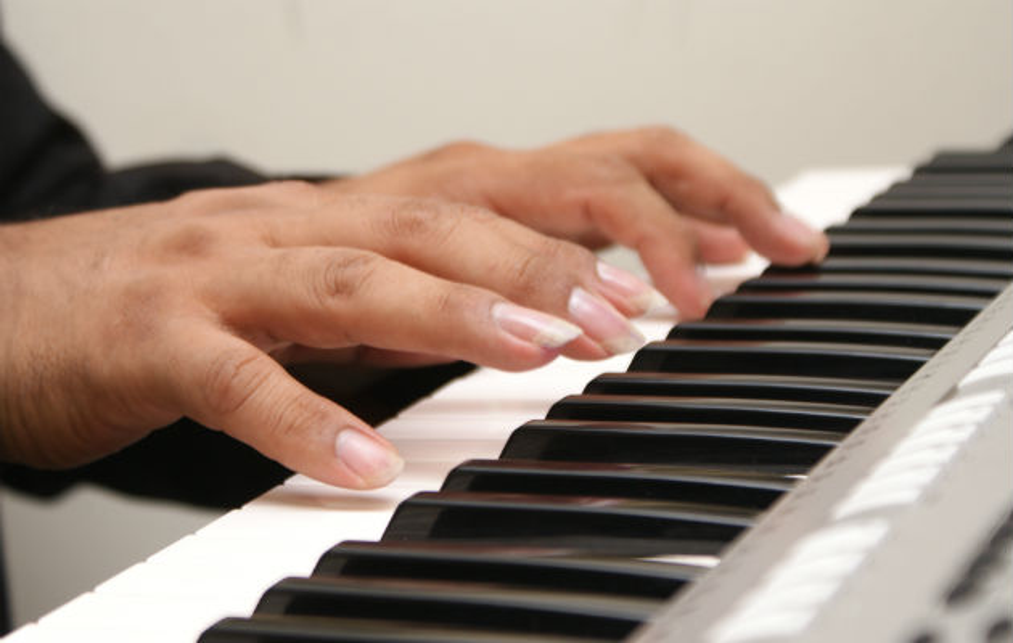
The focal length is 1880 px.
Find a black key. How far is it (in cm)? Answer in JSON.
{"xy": [507, 568], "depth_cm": 38.8}
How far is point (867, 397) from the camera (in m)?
0.467
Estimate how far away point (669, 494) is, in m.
0.420
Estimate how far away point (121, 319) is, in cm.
51.4
